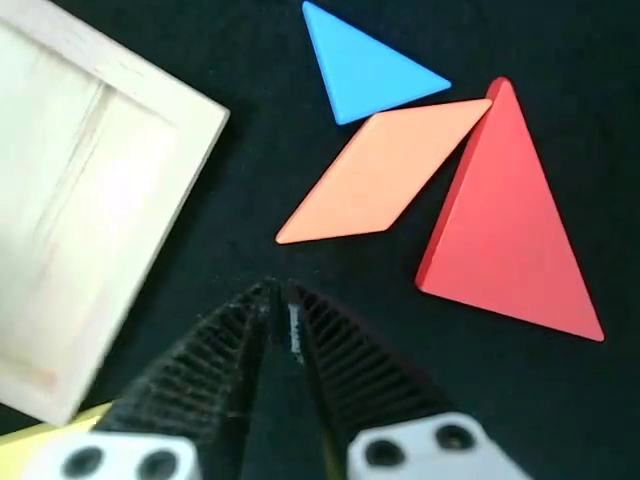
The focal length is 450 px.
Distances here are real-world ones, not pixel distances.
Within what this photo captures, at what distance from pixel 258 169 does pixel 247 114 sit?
1.7 centimetres

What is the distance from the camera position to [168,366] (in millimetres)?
95

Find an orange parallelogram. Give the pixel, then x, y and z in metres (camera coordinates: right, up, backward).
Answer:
(386, 169), at (0.022, 0.020, -0.141)

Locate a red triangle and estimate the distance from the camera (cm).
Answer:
[504, 219], 14.9 cm

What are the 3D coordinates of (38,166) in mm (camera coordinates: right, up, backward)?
(-84, 20, -139)

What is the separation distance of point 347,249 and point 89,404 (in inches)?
4.20

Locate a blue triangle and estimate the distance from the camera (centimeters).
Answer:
[366,71], 13.5 centimeters

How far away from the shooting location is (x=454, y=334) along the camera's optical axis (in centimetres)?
16.2

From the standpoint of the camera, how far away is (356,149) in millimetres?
139

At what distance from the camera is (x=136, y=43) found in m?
0.133

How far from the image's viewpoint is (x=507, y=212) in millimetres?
149

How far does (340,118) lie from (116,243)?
3.21 inches

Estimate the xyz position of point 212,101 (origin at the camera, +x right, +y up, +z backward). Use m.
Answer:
(-0.031, 0.040, -0.138)

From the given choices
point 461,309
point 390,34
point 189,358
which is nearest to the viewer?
point 189,358

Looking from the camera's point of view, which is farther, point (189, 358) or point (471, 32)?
point (471, 32)

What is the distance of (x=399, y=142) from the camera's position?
13.9 cm

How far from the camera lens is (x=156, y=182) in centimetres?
14.3

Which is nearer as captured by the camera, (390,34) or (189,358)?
(189,358)

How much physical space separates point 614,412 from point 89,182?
0.671 ft

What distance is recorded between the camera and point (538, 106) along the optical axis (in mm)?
144
